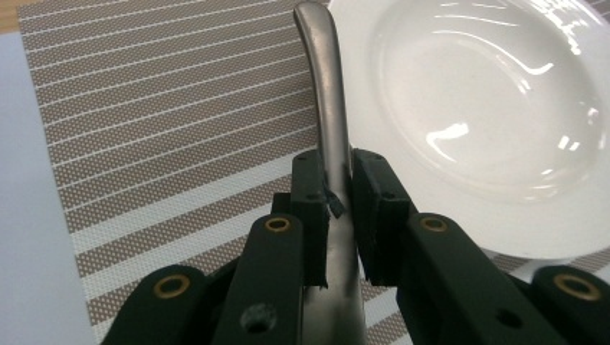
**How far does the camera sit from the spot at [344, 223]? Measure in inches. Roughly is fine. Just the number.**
4

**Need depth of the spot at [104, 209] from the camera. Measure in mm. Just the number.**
159

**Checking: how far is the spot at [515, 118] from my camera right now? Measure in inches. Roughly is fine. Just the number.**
8

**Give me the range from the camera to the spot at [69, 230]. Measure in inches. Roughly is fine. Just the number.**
6

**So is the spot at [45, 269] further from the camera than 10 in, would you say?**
Nope.

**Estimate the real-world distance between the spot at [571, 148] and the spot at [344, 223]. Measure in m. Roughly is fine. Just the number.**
0.19

